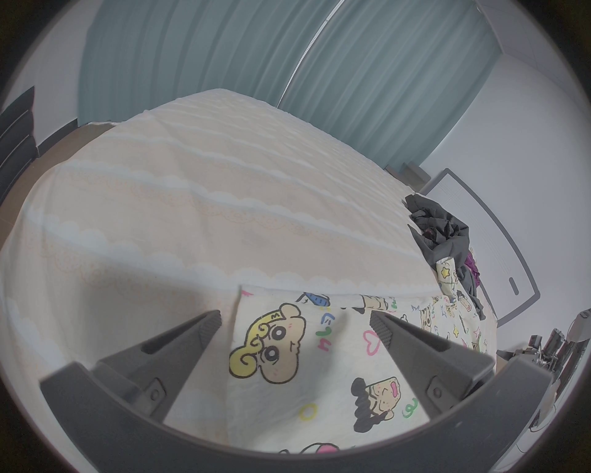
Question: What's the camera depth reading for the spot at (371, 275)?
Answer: 165 millimeters.

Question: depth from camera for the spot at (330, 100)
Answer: 918 millimeters.

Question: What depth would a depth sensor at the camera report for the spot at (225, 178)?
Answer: 155 millimeters.

